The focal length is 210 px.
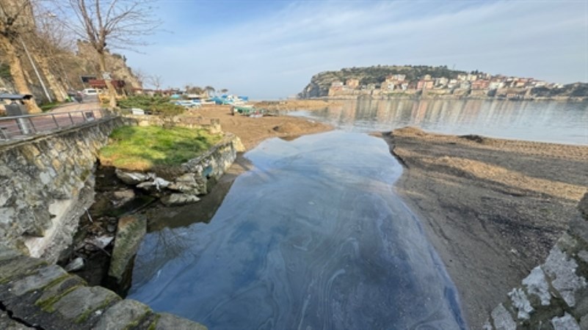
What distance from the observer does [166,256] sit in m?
6.93

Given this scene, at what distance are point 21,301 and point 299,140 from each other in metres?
23.0

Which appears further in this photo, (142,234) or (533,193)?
(533,193)

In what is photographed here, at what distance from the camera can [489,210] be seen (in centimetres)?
910

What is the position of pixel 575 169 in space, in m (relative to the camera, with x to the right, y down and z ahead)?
(17.73, 0.30, 13.45)

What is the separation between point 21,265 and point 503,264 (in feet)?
34.9

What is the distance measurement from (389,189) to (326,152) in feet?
27.9

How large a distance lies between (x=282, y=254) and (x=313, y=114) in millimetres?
52441

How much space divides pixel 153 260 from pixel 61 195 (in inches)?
134

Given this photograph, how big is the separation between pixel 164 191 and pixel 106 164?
2811mm

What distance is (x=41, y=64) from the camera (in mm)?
21453

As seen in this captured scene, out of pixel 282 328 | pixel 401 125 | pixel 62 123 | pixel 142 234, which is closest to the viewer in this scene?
pixel 282 328

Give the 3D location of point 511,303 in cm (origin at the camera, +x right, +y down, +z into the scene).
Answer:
(257, 164, 253)

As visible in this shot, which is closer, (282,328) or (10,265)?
(10,265)

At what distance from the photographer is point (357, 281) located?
622cm

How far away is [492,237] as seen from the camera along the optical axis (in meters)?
7.53

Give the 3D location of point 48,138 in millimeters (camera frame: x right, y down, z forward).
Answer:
(-7897, -863, 6891)

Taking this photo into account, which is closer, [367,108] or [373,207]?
[373,207]

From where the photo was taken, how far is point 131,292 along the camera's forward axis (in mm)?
5664

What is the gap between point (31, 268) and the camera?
2.76 meters

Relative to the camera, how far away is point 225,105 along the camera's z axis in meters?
53.8

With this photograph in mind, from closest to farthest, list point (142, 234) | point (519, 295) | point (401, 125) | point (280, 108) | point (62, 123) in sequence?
point (519, 295) → point (142, 234) → point (62, 123) → point (401, 125) → point (280, 108)

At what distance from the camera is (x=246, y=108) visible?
40938 mm
